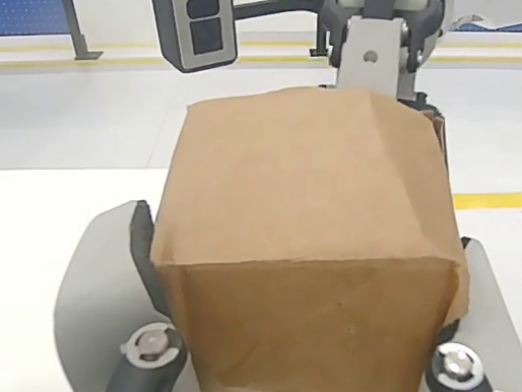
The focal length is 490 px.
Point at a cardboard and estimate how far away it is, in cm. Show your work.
Pixel: (309, 256)
Opposite edges: (157, 272), (466, 272)
Span in the image = 466 − 157 = 309 px
True span ≈ 6.2 cm
Distance = focal length × true span / span in the image = 490 × 6.2 / 309 = 9.8 cm
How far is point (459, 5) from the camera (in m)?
0.301
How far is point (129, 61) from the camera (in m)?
2.819
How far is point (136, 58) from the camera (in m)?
2.842
